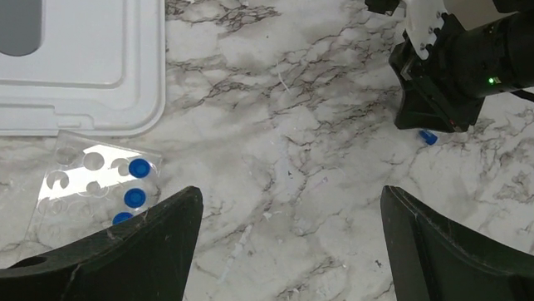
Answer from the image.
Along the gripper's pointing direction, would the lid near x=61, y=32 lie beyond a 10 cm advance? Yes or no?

yes

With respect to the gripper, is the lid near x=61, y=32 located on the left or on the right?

left

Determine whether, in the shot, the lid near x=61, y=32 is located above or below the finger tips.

above

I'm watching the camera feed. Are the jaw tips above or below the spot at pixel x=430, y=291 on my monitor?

above

